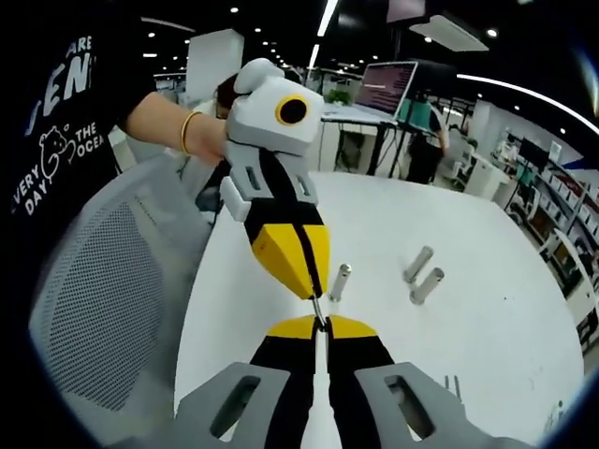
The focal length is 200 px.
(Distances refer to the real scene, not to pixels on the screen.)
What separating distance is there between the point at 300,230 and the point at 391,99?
2.073ft

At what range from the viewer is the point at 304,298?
4.30 inches

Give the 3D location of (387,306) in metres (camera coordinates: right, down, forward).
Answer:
(0.104, 0.108, 0.247)

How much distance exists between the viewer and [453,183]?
2.862 m

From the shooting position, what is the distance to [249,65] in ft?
0.390

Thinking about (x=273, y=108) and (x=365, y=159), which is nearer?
(x=273, y=108)

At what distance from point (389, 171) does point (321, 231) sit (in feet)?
6.858

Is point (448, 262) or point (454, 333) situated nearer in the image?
point (454, 333)

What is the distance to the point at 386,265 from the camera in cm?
30.8

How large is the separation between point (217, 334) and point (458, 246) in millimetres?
495

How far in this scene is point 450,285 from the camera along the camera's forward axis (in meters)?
0.282

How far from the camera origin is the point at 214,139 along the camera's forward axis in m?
0.167

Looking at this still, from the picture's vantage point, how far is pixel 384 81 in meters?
0.542

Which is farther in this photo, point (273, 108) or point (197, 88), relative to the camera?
point (197, 88)

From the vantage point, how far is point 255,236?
11.8cm

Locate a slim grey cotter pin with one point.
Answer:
(318, 311)

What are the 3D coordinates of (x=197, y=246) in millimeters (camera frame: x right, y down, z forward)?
(-191, 30, 290)

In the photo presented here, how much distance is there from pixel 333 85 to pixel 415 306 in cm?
545.5
